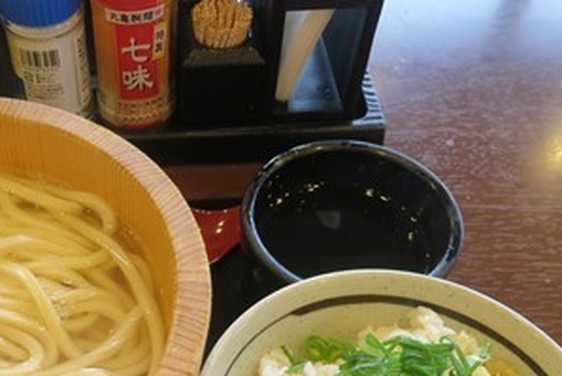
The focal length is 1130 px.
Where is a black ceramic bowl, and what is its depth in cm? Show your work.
Position in the image: (347, 214)
Edges: (242, 216), (459, 212)
Span in the image = sqrt((459 - 242)^2 + (216 - 212)^2) = 217 px
Physical span ≈ 9.3 cm
Distance = focal length * physical span / span in the image = 1130 * 9.3 / 217 = 48.4 cm
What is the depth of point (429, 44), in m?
0.620
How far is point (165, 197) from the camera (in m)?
0.422
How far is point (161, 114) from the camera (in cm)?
53.5
